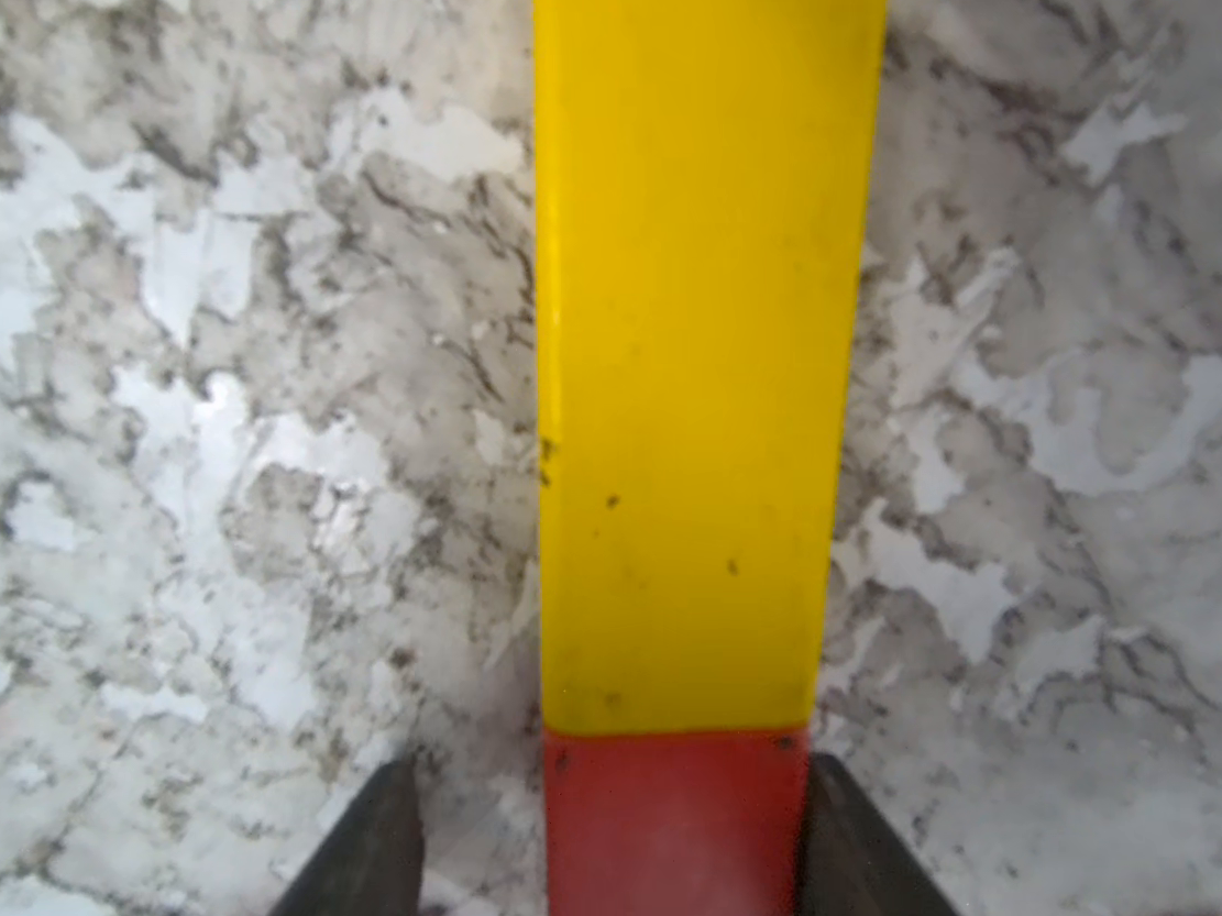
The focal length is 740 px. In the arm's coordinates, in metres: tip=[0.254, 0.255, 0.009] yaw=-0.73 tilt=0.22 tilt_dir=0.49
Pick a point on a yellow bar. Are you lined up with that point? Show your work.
Yellow bar: at (702, 243)
Where the gripper would land: (591, 806)
Offset right in the picture ≈ 0.008 m
Offset up in the picture ≈ 0.068 m
Picture right, in the arm's axes = (cos(yaw), sin(yaw)) = (cos(-0.73), sin(-0.73)) = (0.745, -0.667)
Picture up, in the arm's axes = (-sin(yaw), cos(yaw)) = (0.667, 0.745)
Move = offset right × picture right + offset up × picture up = 0.008 × (0.745, -0.667) + 0.068 × (0.667, 0.745) = (0.051, 0.045) m
New position = tip + move = (0.254, 0.255) + (0.051, 0.045) = (0.305, 0.300) m
Length of the move = √(0.051² + 0.045²) = 0.068 m
Lined up (within 0.02 m)? 0.068 ≥ 0.02, so no
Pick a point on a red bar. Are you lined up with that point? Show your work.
Red bar: at (669, 885)
Where the gripper would land: (591, 806)
Offset right in the picture ≈ 0.008 m
Offset up in the picture ≈ 0.000 m
Picture right, in the arm's axes = (cos(yaw), sin(yaw)) = (cos(-0.73), sin(-0.73)) = (0.745, -0.667)
Picture up, in the arm's axes = (-sin(yaw), cos(yaw)) = (0.667, 0.745)
Move = offset right × picture right + offset up × picture up = 0.008 × (0.745, -0.667) + 0.000 × (0.667, 0.745) = (0.006, -0.005) m
New position = tip + move = (0.254, 0.255) + (0.006, -0.005) = (0.260, 0.250) m
Length of the move = √(0.006² + (-0.005)²) = 0.008 m
Lined up (within 0.02 m)? 0.008 < 0.02, so yes
